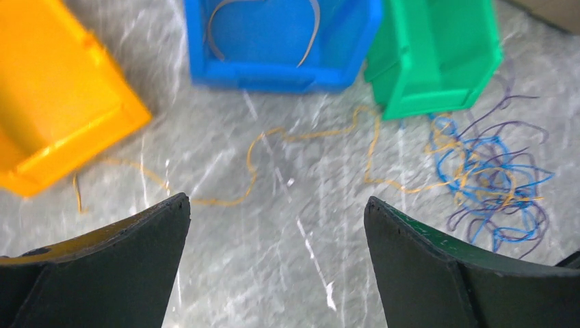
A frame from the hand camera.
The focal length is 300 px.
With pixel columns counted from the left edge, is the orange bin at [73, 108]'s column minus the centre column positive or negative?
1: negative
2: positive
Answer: 1
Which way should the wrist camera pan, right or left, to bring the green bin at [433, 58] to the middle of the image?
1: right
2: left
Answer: 1
